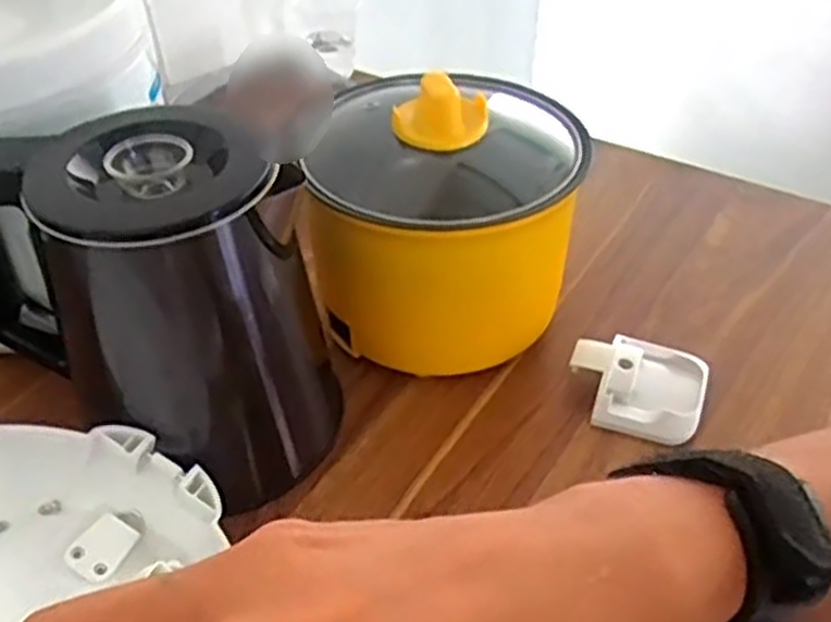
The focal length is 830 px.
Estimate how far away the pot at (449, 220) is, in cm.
51.4
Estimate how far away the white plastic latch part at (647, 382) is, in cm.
49.8
